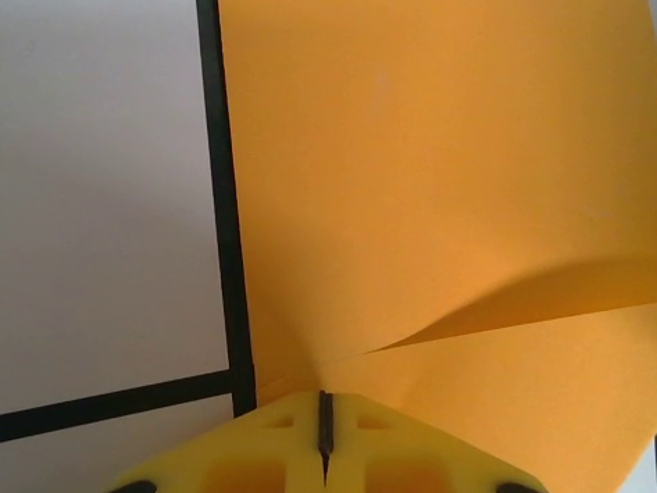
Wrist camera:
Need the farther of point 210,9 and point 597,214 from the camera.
point 597,214

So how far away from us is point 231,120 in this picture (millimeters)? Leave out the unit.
89

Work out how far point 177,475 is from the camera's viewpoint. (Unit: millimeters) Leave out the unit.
67

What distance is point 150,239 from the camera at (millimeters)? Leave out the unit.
85

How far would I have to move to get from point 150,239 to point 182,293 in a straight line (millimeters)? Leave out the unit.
10

